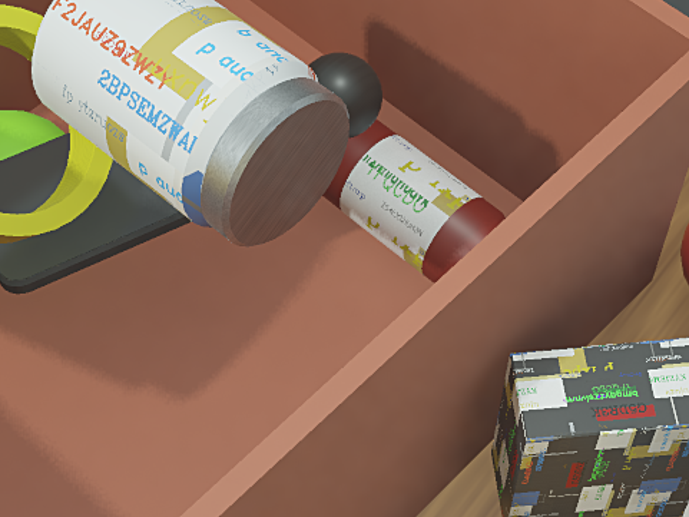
**Question:** In this picture, how far from the camera is the jar at (189, 98)?
**Answer:** 21.6 in

**Question:** Which lies at the greater depth: the bottle at (410, 202) or point (315, 146)?
**Answer:** The bottle at (410, 202)

**Question:** Find the distance between the jar at (189, 98) and the bottle at (410, 202).
**Answer:** 6.9 in

